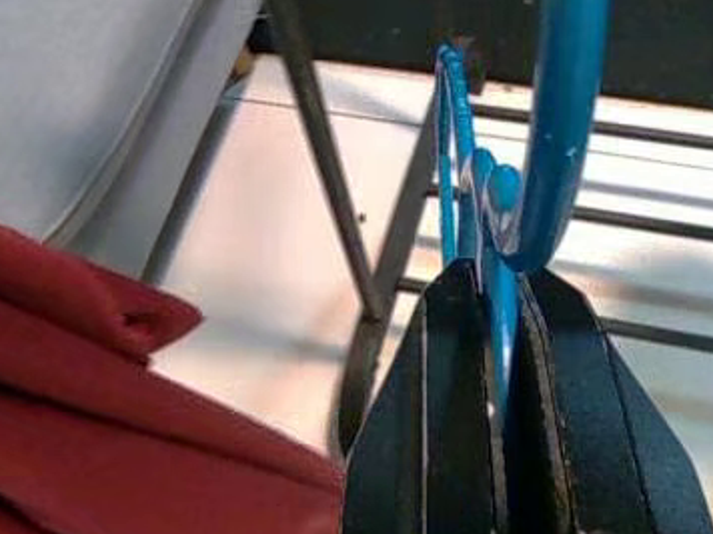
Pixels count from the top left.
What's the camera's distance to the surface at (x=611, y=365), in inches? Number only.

3.1

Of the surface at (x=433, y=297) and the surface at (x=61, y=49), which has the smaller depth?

surface at (x=433, y=297)

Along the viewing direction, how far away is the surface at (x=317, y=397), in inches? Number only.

34.8

